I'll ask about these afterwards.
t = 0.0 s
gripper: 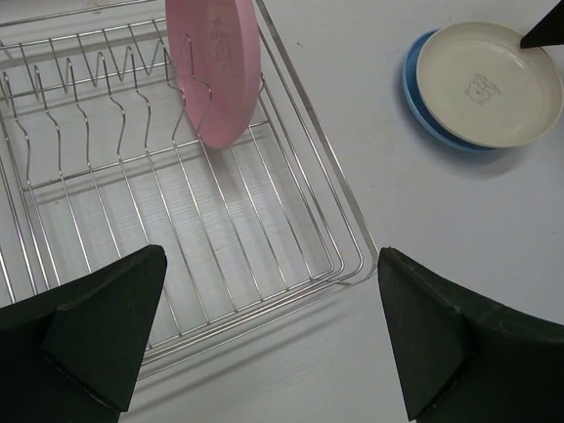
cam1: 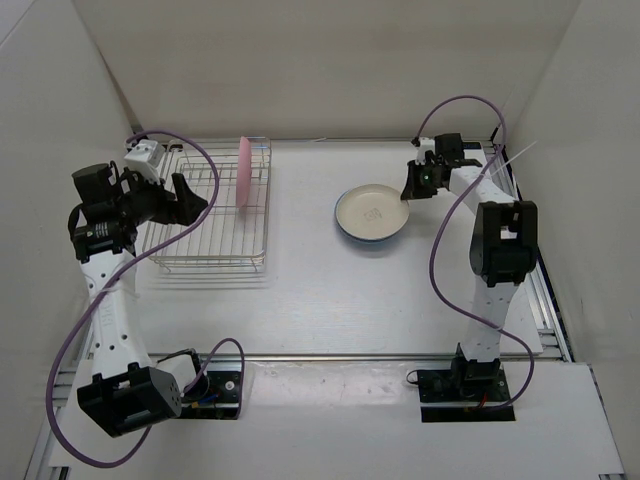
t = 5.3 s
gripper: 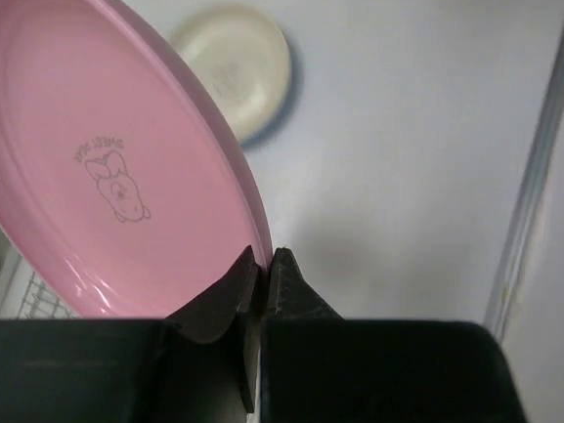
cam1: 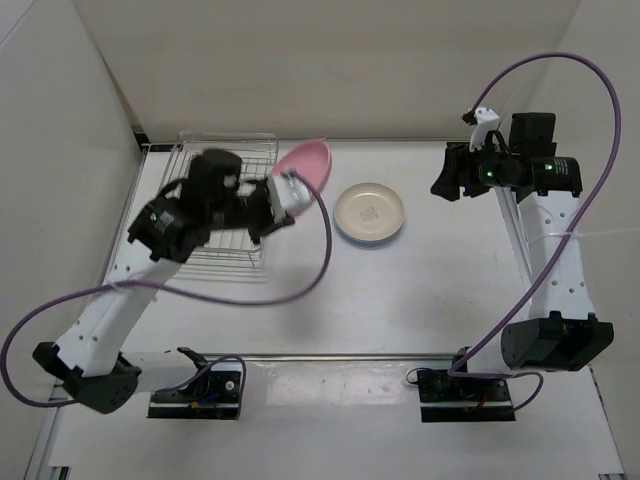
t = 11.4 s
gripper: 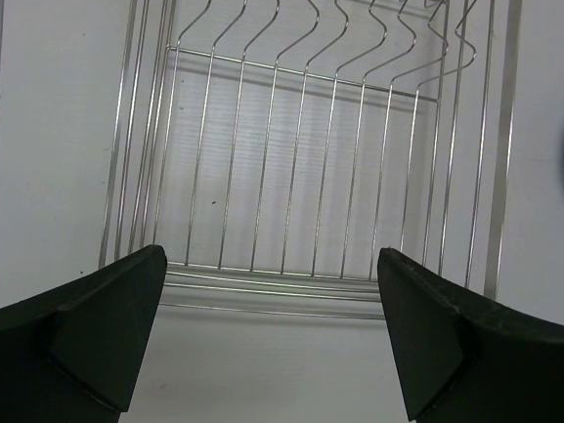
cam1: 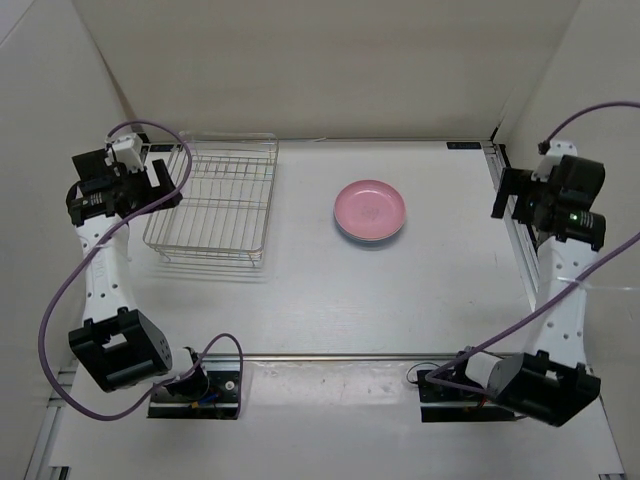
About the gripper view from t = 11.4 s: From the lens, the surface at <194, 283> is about 14.6 in away.
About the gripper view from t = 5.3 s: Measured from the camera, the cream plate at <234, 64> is 21.7 in away.
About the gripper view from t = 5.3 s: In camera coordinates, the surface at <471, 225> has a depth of 17.2 in.
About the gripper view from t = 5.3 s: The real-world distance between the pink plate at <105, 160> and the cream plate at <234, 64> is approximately 16.6 in.
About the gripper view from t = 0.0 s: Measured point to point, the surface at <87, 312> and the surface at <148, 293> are 1.6 in apart.
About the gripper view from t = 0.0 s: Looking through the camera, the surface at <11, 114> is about 16.8 in away.
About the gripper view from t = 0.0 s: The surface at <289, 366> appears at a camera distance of 16.3 in.
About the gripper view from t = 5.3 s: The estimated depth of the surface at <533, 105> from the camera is 17.1 in.
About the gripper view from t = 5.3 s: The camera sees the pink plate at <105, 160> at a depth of 6.9 in.
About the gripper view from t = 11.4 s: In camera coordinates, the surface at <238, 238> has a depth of 15.0 in.
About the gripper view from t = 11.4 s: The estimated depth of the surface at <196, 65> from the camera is 14.7 in.
